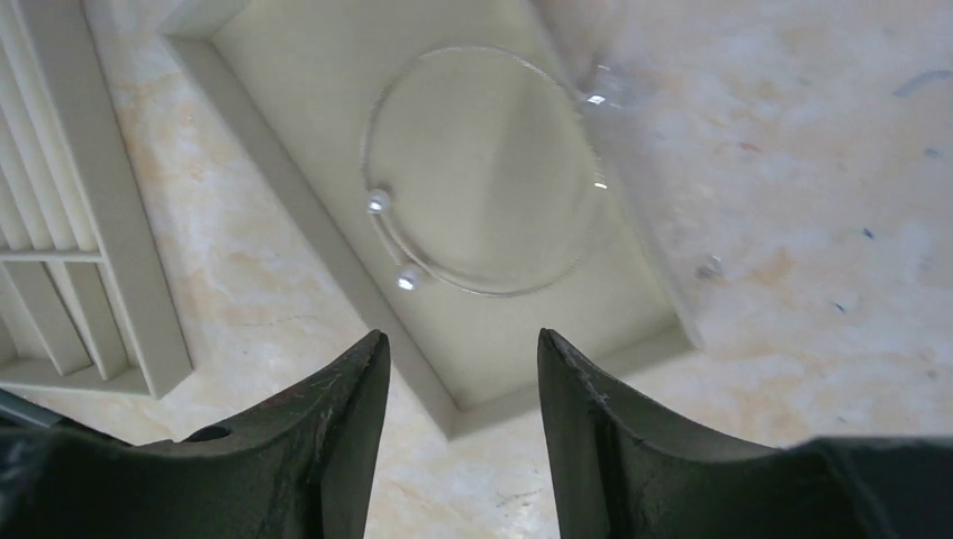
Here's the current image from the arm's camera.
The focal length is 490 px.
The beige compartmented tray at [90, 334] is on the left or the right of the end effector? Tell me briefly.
Left, I think.
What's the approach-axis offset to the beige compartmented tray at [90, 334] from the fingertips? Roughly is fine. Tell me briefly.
Roughly 3 inches.
